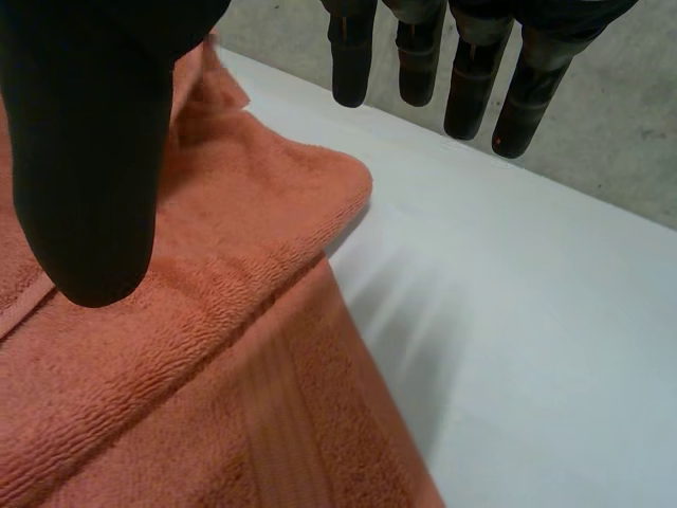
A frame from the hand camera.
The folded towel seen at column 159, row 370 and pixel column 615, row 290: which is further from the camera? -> Pixel column 615, row 290
